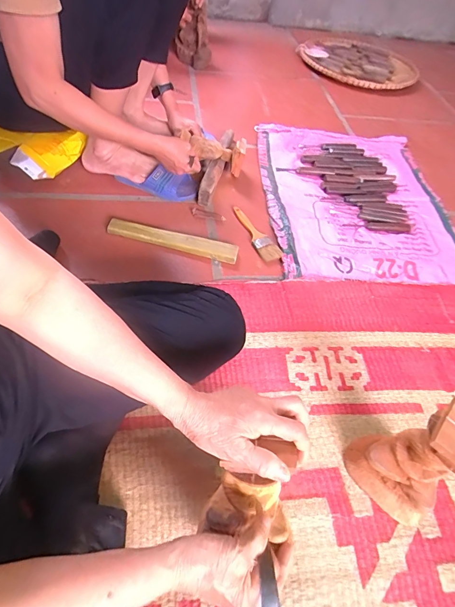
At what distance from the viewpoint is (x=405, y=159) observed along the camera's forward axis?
102.9 cm

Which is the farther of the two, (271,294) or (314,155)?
(314,155)

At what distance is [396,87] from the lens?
127.1cm

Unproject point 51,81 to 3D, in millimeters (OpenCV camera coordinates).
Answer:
(-308, -389, 566)

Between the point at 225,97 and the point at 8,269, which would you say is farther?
the point at 225,97

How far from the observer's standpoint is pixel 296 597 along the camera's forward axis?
0.444m

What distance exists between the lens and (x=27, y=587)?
11.17 inches

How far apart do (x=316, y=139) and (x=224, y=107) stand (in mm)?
374

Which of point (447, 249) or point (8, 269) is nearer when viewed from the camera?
point (8, 269)

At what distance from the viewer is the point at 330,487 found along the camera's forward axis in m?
0.519

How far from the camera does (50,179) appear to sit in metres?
0.785

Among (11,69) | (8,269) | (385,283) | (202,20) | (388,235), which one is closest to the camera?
(8,269)

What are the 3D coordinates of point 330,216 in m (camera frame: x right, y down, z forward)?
(0.247, -0.214, 0.841)

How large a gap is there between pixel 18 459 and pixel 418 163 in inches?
46.10

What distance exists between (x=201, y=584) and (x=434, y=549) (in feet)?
1.135

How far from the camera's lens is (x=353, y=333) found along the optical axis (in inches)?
25.98

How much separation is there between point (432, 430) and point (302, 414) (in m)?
0.163

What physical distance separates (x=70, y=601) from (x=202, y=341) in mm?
294

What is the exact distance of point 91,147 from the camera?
773 millimetres

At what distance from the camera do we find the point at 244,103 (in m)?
1.160

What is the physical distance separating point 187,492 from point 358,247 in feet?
1.987

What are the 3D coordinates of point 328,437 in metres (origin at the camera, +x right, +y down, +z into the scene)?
(0.156, 0.207, 0.558)

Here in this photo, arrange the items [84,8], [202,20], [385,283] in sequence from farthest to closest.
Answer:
[202,20] > [385,283] > [84,8]
